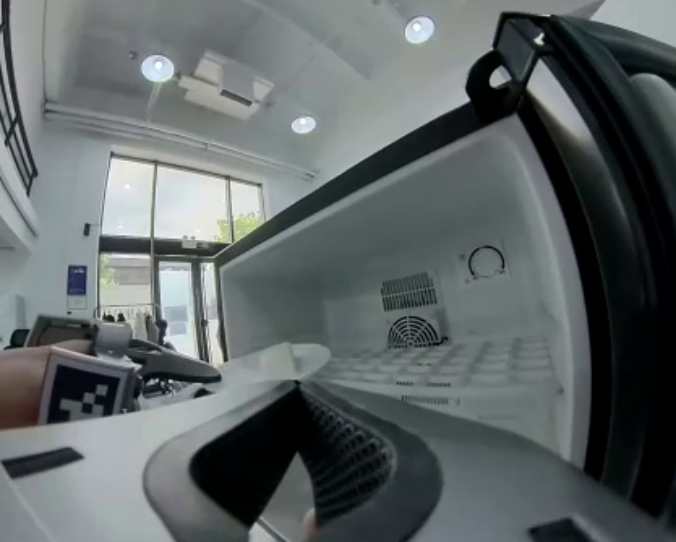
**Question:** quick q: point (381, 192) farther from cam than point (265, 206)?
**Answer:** Nope

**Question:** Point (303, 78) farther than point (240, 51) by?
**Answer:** 34.4 in

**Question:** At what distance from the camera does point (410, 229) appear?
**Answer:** 10.0 in

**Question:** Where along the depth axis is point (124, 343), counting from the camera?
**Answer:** 6.1 in

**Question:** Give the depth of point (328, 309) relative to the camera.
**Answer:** 18.3 in

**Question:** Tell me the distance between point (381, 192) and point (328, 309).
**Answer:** 12.8 in

